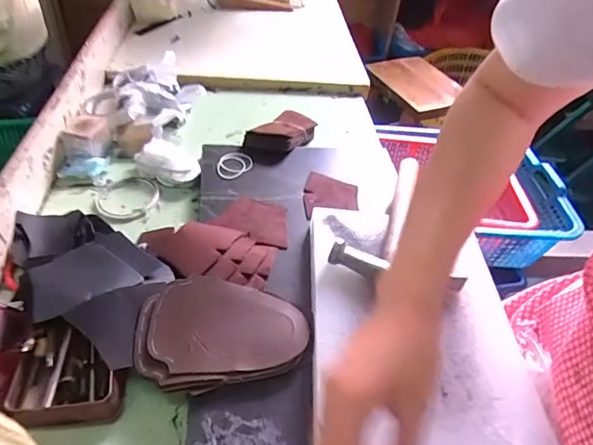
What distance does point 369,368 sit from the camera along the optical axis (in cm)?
30.6

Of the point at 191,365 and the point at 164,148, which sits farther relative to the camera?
the point at 164,148

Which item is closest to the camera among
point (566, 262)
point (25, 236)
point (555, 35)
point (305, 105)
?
point (555, 35)

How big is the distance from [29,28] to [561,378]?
1505 millimetres

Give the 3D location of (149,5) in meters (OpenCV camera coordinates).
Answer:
(-0.342, -0.501, 0.975)

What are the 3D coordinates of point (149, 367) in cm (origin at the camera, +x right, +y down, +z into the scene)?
(-14.1, 13.8, 40.9)

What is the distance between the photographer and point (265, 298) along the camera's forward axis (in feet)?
1.56

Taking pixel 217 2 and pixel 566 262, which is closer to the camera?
pixel 217 2

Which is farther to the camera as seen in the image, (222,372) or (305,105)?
(305,105)

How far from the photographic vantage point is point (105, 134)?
66.6 centimetres

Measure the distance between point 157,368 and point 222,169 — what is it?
32.6 cm

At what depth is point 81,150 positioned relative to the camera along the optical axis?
634mm

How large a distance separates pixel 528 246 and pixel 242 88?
2.175 feet

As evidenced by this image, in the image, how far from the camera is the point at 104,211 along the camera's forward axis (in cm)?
58.0

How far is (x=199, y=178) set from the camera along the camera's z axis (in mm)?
642

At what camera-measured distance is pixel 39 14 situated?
121.4cm

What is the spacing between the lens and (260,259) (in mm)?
523

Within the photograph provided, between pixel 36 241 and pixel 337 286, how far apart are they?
0.36 m

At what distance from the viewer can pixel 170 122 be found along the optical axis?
0.73m

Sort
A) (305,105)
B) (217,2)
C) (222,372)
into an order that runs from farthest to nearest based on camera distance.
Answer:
(217,2) > (305,105) > (222,372)

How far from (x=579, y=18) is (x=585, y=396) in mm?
284

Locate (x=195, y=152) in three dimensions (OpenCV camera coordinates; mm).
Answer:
(-166, -115, 701)

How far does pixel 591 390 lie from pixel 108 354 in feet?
1.33
